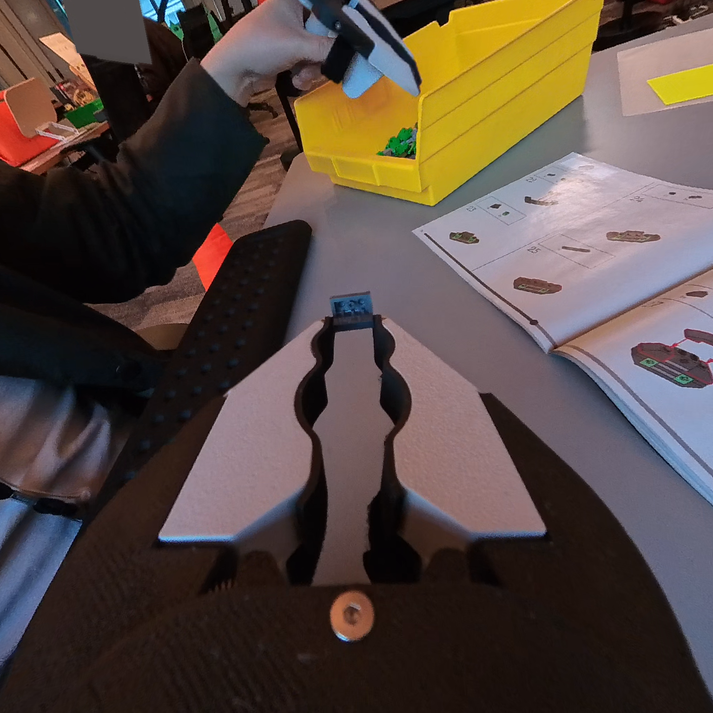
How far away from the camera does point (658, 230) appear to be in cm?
25.8

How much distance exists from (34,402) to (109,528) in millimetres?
286

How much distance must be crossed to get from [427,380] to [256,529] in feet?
0.184

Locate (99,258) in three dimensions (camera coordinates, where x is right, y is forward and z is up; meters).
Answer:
(-0.271, 0.394, 0.102)

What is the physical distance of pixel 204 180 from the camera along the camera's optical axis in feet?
1.368

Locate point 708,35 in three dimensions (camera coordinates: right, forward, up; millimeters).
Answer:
(423, 448, 386)

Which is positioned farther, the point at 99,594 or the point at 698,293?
the point at 698,293

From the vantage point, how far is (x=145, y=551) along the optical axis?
0.062 m

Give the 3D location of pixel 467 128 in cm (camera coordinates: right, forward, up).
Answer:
(10.5, 35.5, 21.6)

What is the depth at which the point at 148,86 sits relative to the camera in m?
2.714

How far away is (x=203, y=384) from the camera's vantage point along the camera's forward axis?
0.276m

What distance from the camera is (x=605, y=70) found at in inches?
18.70

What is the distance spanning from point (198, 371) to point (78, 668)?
0.841ft

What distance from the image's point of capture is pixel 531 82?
0.378 metres

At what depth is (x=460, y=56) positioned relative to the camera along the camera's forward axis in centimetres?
53.6

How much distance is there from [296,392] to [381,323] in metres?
0.045

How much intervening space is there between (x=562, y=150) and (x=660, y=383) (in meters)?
0.304

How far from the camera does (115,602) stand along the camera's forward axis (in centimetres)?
5.5

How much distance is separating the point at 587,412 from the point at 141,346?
13.93 inches

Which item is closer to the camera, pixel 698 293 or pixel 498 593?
pixel 498 593
